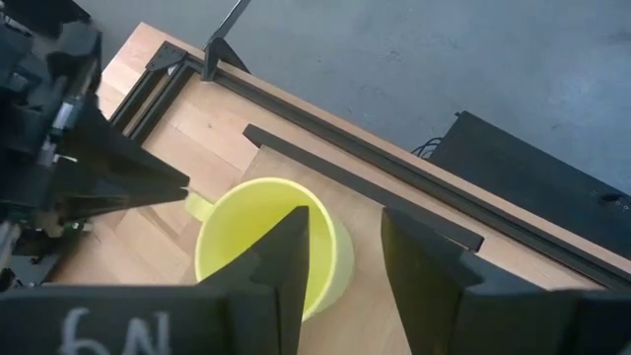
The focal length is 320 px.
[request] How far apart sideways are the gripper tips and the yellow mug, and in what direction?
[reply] 2.4 inches left
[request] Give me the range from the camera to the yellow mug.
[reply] about 7.8 inches
